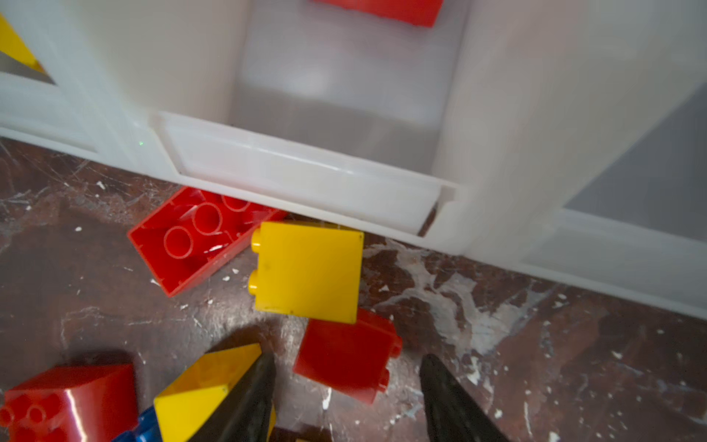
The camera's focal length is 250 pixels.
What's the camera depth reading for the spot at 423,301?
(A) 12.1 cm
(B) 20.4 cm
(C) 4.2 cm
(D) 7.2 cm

A

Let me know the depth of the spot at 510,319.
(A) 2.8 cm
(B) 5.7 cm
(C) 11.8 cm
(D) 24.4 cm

C

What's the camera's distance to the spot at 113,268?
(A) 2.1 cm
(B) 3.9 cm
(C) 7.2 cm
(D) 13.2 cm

D

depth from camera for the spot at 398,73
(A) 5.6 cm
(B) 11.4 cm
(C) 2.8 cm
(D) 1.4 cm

B

